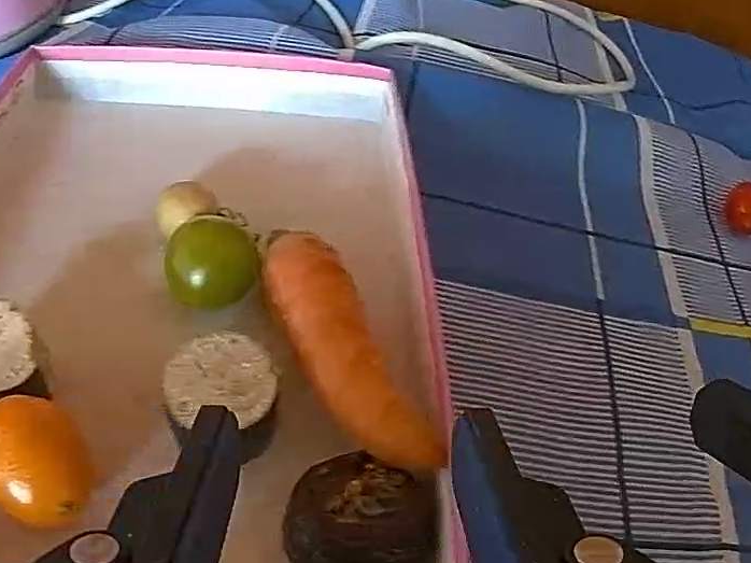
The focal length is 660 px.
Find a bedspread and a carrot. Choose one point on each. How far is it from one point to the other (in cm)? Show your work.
Bedspread: pixel (590, 323), depth ≈ 25.7 cm
Carrot: pixel (308, 289), depth ≈ 20.7 cm
Difference across the image ≈ 11.4 cm
Depth difference = 25.7 - 20.7 = 5.0 cm
Distance = √(difference across the image² + depth difference²) = √(11.4² + 5.0²) = 12.4 cm
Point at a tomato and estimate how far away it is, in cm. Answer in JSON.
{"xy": [745, 206], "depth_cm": 30.4}
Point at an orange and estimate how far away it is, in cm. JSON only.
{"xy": [27, 444], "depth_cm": 15.5}
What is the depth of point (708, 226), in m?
0.315
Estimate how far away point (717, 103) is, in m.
0.396
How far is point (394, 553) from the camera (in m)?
0.156
